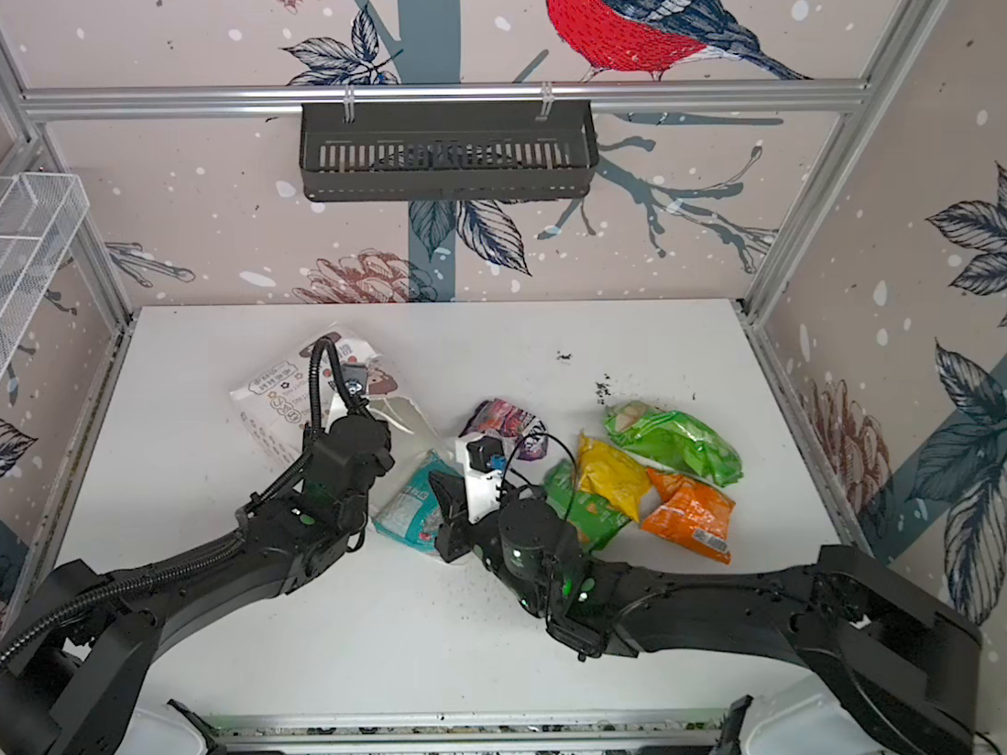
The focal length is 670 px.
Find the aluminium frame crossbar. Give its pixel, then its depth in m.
(34, 95), 0.937 m
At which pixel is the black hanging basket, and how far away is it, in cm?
(385, 158), 107.0 cm
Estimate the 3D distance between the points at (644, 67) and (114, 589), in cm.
92.3
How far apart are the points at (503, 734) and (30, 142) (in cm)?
102.3
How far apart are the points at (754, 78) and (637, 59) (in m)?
0.173
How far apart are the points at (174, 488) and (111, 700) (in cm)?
59.2
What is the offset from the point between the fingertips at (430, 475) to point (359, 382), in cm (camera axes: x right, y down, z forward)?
-8.1, -11.6, -8.1
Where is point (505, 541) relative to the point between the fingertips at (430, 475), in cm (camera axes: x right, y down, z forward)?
6.3, 3.0, -19.1
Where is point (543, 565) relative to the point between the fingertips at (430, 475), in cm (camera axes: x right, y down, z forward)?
9.9, 5.3, -18.9
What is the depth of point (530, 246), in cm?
117.5
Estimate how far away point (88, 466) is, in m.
1.023
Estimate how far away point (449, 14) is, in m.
0.893
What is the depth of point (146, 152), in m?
1.022
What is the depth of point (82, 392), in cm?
116.7
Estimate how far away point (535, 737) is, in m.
0.805
